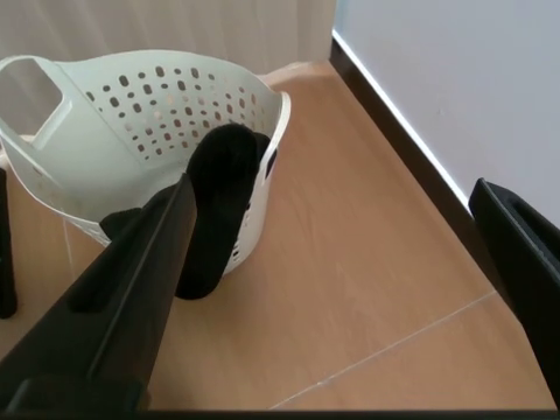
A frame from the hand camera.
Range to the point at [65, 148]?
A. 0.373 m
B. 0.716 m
B.
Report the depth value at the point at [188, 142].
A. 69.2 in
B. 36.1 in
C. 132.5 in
B.
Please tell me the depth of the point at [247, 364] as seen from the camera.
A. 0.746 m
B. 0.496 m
A.
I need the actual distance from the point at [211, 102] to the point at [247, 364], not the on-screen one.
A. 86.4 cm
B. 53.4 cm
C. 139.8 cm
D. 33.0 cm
B.
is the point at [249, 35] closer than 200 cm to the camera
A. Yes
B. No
A.
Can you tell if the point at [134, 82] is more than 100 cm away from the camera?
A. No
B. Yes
A.
